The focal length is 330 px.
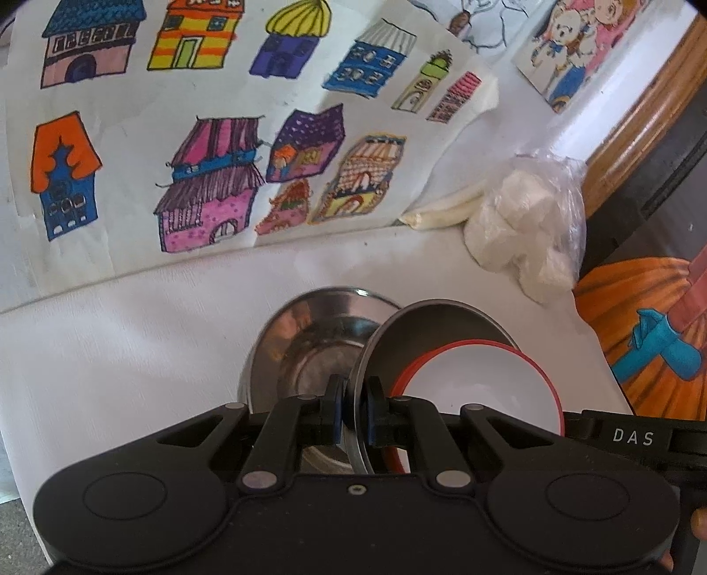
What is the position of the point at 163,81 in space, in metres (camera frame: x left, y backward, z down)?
(0.095, -0.114, -0.110)

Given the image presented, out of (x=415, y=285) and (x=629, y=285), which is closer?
(x=415, y=285)

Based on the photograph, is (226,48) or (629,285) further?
(629,285)

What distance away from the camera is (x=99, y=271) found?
0.180 meters

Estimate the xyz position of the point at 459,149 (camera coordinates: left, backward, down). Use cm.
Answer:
(-11.9, -34.0, -18.0)

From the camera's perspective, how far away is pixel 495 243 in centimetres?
40.8

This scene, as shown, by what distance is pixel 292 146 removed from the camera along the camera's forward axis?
0.207 metres

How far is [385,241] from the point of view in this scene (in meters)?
0.359

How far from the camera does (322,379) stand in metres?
0.224

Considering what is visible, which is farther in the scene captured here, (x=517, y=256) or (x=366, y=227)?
(x=517, y=256)

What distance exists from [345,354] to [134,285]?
0.165 m

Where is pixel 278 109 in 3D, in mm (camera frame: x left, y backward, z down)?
(48, -175, -120)

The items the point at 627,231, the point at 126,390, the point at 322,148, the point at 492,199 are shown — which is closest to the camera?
the point at 126,390

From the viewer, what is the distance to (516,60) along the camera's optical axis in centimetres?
23.5

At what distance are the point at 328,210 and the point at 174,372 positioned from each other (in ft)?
0.634

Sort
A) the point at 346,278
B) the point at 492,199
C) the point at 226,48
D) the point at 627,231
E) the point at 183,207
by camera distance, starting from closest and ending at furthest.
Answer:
the point at 226,48, the point at 183,207, the point at 346,278, the point at 492,199, the point at 627,231

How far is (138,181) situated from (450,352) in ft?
0.655

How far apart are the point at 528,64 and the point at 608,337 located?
2.440 feet

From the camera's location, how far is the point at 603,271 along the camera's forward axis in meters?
0.666

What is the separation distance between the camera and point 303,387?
0.215m

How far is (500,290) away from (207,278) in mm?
372

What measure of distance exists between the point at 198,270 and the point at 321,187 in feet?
0.397

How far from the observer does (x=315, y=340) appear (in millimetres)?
230
